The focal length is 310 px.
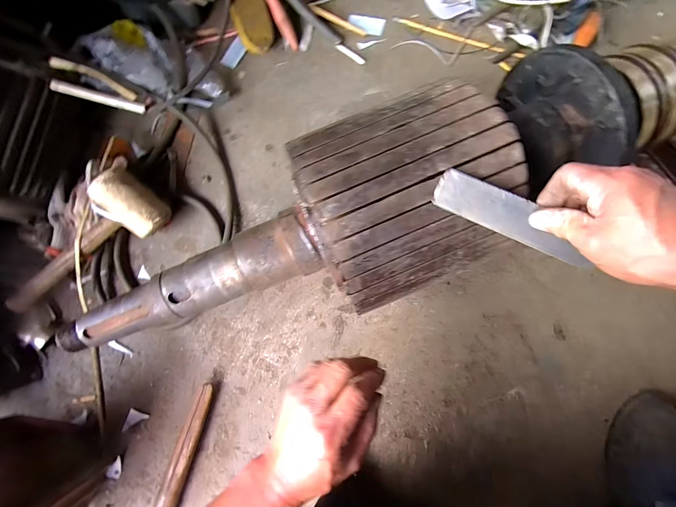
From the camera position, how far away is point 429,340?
20.01 inches

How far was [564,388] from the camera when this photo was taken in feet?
1.611

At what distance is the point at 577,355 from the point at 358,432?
1.418 ft

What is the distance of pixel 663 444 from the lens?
43.5 cm

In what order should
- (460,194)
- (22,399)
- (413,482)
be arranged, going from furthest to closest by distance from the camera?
(22,399) > (413,482) > (460,194)

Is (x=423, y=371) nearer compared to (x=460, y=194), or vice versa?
(x=460, y=194)

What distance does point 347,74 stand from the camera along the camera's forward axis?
0.579 metres

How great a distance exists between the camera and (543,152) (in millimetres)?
376

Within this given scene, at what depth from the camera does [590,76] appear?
32.9 cm

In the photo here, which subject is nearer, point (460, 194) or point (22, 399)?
point (460, 194)

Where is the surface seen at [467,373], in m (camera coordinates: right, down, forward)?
(0.210, 0.196, 0.497)

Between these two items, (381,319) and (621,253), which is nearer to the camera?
(621,253)

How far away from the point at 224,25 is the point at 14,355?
2.195 feet

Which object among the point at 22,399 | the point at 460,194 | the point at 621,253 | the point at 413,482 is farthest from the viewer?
the point at 22,399

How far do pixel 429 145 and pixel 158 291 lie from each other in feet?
1.157

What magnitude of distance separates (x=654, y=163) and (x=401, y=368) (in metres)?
0.564

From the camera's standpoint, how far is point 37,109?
1.599ft

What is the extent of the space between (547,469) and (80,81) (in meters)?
0.991

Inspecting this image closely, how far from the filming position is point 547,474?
1.546 ft

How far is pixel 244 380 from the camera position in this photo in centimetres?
51.0

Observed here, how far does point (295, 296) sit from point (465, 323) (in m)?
0.288

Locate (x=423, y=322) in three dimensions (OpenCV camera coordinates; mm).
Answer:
(143, 116, 513)

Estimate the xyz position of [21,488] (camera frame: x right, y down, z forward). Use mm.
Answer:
(-395, 293, 381)
